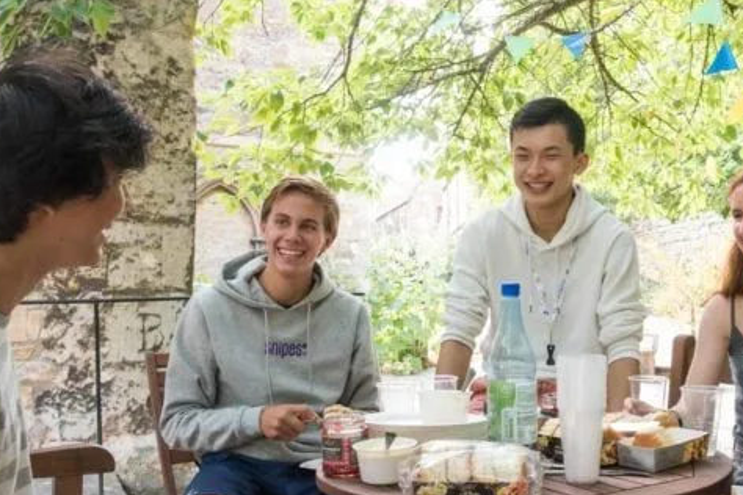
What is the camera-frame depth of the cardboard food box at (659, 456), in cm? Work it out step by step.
Edge pixels: (617, 460), (708, 441)
Real span across the line of sight ≈ 19.5 cm
Span in pixels = √((708 − 617)² + (460 − 441)²) = 93 px
Focal length ≈ 970 px
Depth = focal length × real span / span in pixels = 970 × 19.5 / 93 = 203.4 cm
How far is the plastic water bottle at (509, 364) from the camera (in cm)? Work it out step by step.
Edge pixels: (513, 282), (512, 443)
Real span across the line of sight ≈ 34.4 cm
Span in pixels = √((513 − 512)² + (443 − 282)²) = 161 px
Depth = focal length × real span / span in pixels = 970 × 34.4 / 161 = 207.3 cm
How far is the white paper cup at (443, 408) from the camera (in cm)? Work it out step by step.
Edge pixels: (418, 406), (467, 406)
Real span across the line of sight ≈ 10.5 cm
Span in pixels = 467 − 418 = 49 px
Depth = focal length × real span / span in pixels = 970 × 10.5 / 49 = 207.9 cm
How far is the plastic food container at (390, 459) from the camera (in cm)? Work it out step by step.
Edge pixels: (353, 445), (418, 445)
Real span across the line of sight ≈ 12.8 cm
Span in pixels = 418 − 353 = 65 px
Depth = focal length × real span / span in pixels = 970 × 12.8 / 65 = 191.0 cm
